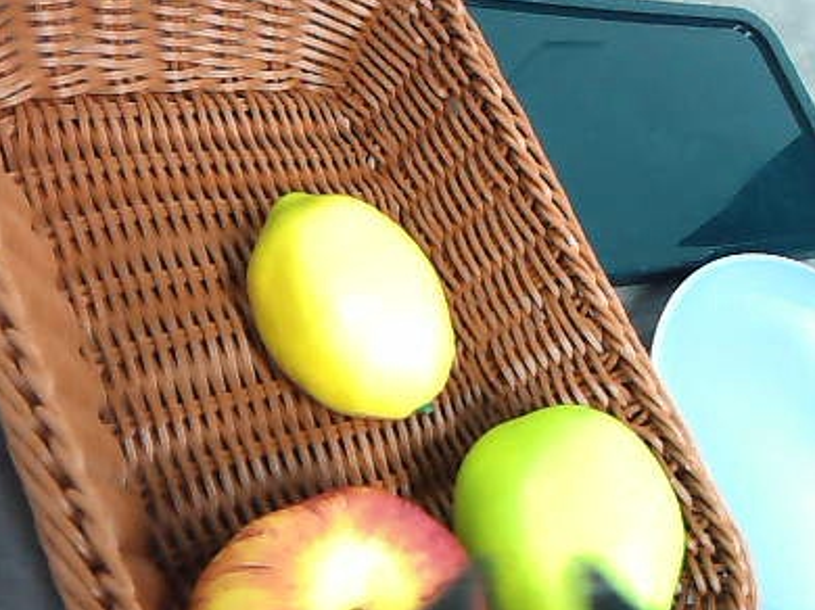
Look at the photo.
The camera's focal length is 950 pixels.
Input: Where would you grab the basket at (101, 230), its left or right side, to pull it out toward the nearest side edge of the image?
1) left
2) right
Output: 1
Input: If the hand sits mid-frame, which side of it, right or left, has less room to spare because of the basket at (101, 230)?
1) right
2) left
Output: 2
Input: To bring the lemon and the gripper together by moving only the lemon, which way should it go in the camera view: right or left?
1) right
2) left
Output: 1
